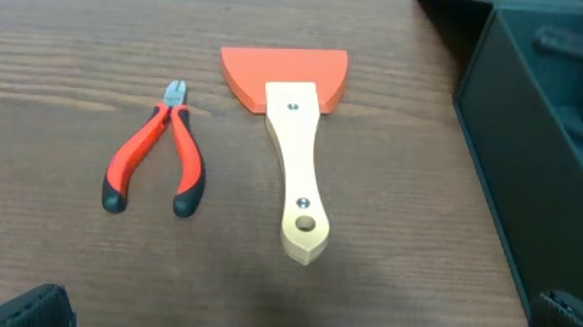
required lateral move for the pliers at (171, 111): Left.
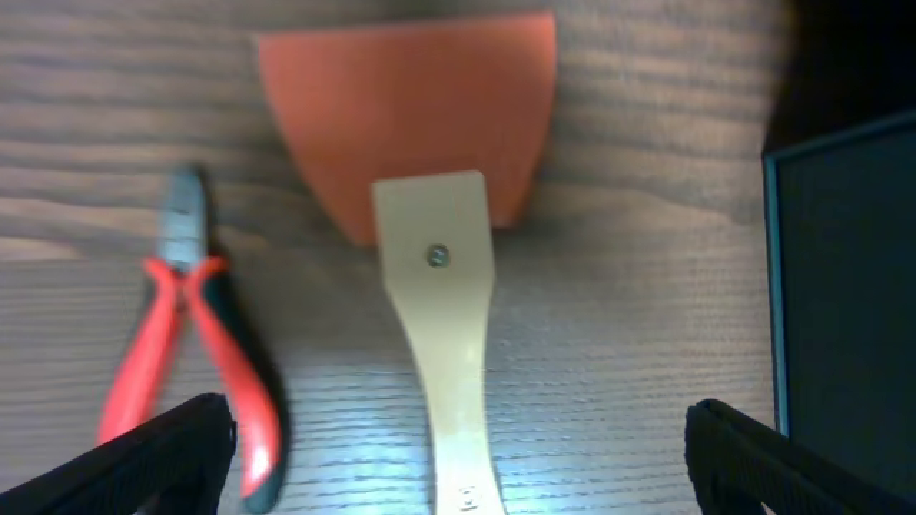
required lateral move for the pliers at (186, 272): Left.
